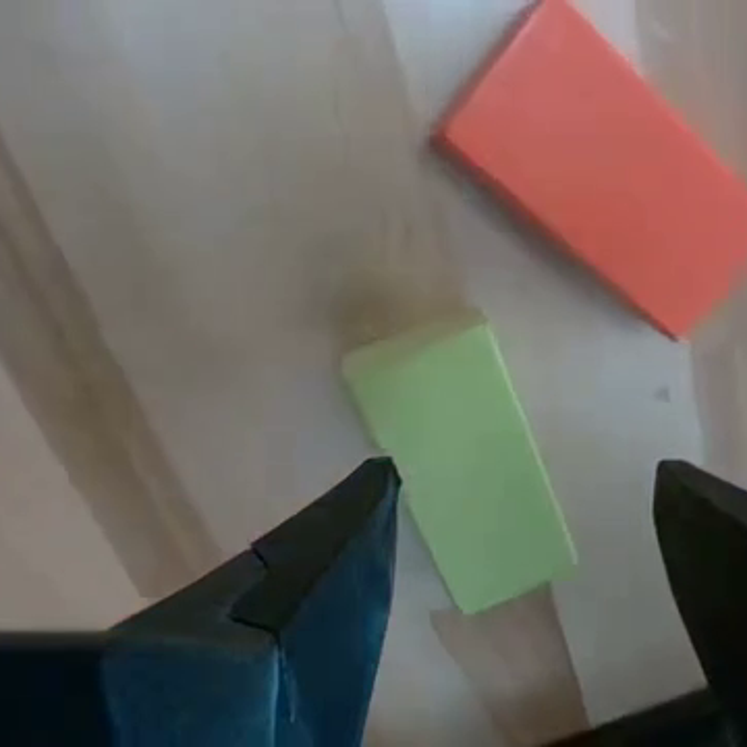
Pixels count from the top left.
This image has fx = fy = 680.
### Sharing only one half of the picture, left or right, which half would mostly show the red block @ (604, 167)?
right

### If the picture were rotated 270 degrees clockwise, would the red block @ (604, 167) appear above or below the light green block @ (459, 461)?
above

